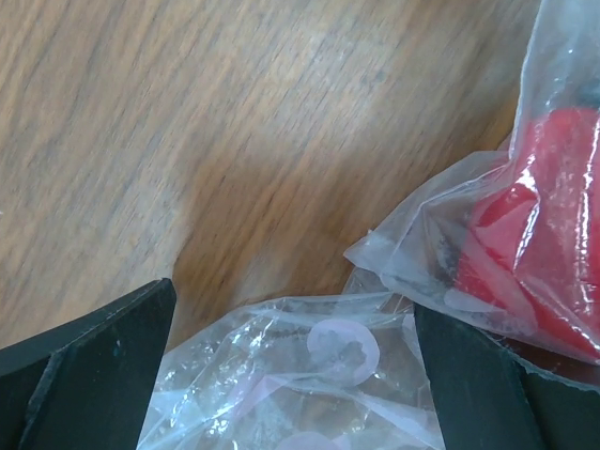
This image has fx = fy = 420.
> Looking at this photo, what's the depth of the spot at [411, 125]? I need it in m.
About 0.14 metres.
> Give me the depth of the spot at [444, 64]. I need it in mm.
It's about 139 millimetres away.
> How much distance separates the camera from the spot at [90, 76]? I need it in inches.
About 6 inches.
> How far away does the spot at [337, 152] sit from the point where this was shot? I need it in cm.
About 15 centimetres.
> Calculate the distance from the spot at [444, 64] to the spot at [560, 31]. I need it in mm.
approx 39 millimetres
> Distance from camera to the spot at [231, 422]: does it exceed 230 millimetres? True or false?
false
